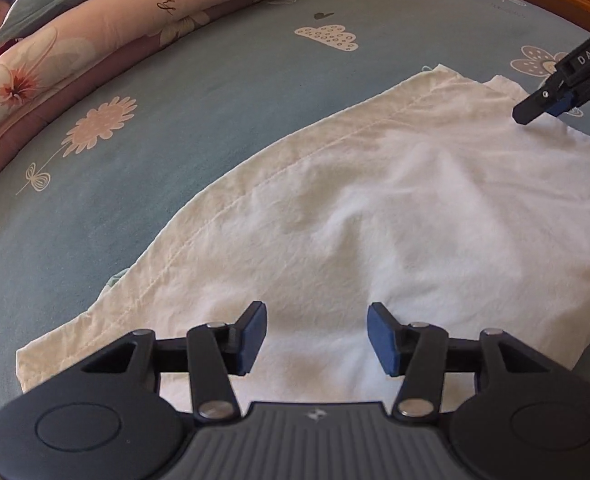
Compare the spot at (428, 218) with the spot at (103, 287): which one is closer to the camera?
The spot at (428, 218).
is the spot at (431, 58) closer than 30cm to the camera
No.
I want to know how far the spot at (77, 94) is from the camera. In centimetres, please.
53.5cm.
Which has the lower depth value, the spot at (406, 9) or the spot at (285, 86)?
The spot at (285, 86).
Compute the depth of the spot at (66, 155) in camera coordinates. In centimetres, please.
43.2cm.
